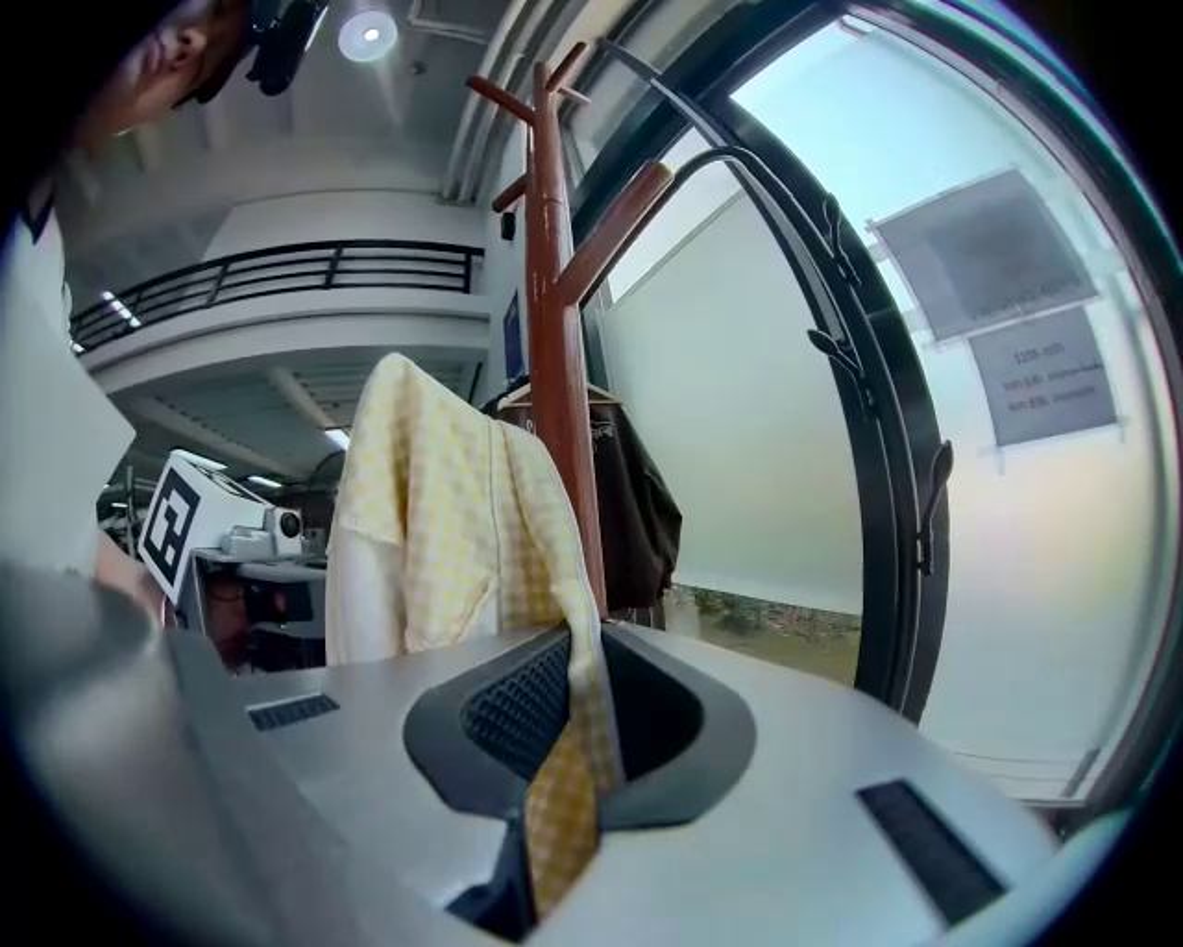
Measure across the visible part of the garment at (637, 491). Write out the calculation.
True size ≈ 59.0 cm
Endpoints: (631, 424), (648, 607)
Apparent size = √((648 - 631)² + (607 - 424)²) = 184 px
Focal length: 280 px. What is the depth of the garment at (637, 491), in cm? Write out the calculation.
Distance = focal length × true size / apparent size = 280 × 59.0 / 184 = 89.8 cm
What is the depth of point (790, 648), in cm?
64.4
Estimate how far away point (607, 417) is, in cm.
91.1
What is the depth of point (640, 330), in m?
1.08
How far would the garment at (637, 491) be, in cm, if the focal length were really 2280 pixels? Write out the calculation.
Distance = focal length × true size / apparent size = 2280 × 59.0 / 184 = 731.1 cm
